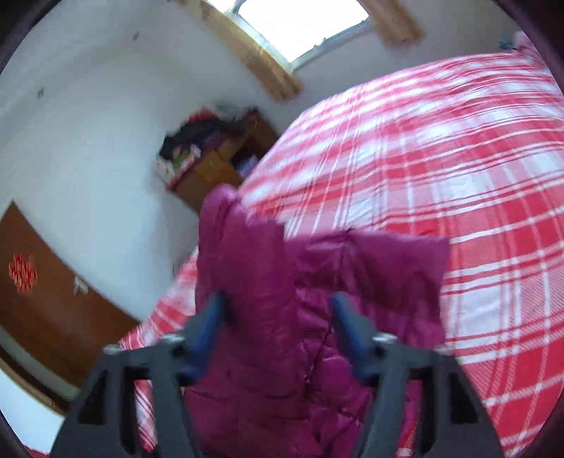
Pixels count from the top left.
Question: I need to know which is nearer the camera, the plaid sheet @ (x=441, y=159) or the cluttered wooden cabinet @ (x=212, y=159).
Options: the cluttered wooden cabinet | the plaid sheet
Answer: the plaid sheet

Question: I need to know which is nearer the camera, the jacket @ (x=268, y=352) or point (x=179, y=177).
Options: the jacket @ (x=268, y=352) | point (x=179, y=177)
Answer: the jacket @ (x=268, y=352)

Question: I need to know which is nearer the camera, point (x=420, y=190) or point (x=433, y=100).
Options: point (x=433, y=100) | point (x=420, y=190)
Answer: point (x=420, y=190)

